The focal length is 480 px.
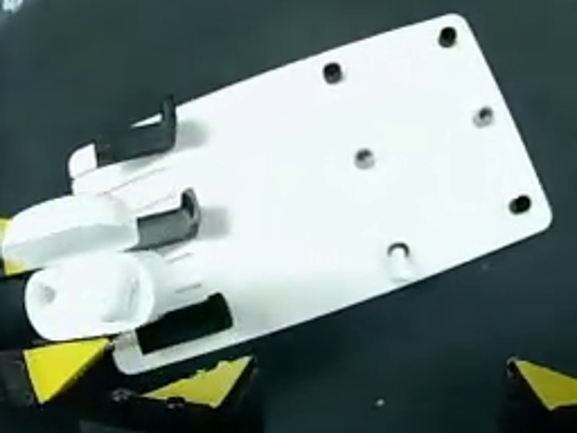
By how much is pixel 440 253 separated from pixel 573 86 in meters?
0.15

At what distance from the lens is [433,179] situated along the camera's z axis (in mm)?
279

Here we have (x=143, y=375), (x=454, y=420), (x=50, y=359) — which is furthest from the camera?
(x=143, y=375)

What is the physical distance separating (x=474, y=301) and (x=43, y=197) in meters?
0.32

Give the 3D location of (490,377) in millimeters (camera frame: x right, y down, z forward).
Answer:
(121, 103, 264)

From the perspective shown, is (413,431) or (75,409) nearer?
(413,431)

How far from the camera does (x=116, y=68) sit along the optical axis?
1.113 feet

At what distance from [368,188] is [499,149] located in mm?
87

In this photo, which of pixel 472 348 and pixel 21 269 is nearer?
pixel 21 269

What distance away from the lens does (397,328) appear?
278 millimetres

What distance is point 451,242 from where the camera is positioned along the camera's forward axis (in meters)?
0.27

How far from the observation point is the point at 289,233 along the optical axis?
0.950ft

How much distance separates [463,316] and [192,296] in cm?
16.8

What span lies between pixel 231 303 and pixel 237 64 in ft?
0.53

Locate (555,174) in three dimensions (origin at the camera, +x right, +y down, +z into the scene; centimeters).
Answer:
(17.1, -2.6, 27.2)

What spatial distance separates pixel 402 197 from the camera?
28.1 cm

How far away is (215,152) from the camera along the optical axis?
306 mm

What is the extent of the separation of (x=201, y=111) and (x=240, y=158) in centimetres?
4.4

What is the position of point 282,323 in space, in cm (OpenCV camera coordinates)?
(-0.5, 6.5, 28.4)

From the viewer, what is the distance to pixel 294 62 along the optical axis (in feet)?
1.03

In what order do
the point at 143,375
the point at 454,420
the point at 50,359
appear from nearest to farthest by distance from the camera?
1. the point at 50,359
2. the point at 454,420
3. the point at 143,375

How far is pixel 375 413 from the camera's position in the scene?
273 mm
